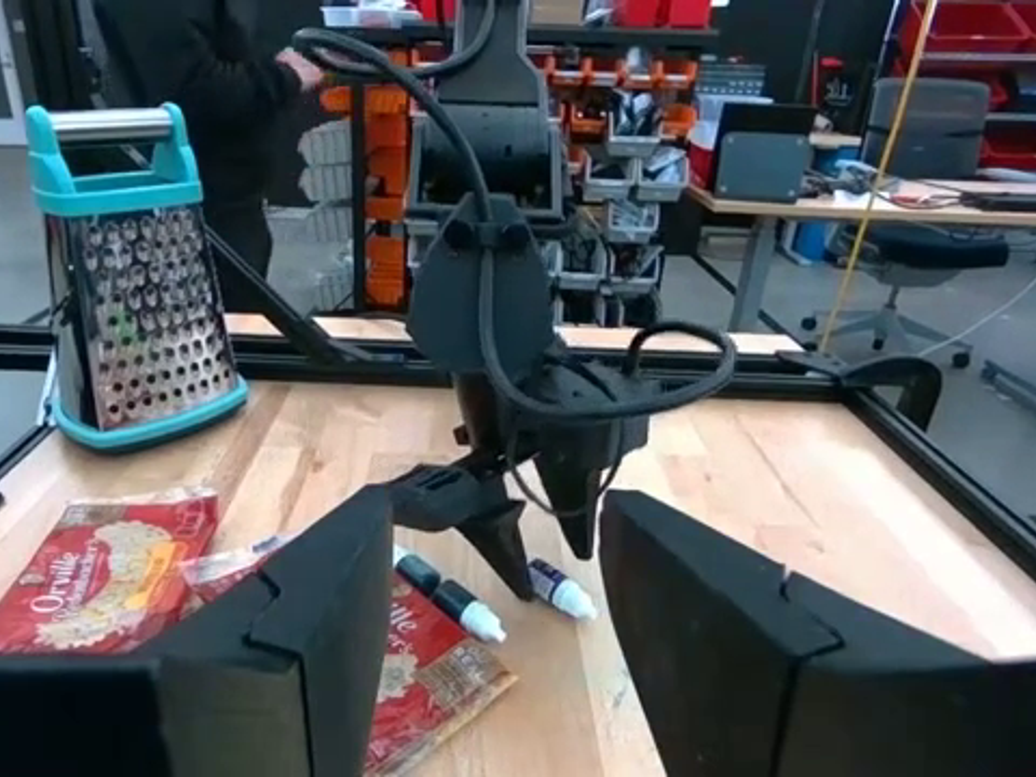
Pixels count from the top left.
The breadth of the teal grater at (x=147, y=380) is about 12 cm.
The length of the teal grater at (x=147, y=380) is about 26 cm.
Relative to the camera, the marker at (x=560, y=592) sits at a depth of 42 cm.
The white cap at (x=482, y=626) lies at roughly 38 cm from the camera.
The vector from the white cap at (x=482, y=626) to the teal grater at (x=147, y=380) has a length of 34 cm.
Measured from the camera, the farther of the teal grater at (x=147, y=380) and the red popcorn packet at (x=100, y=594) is the teal grater.
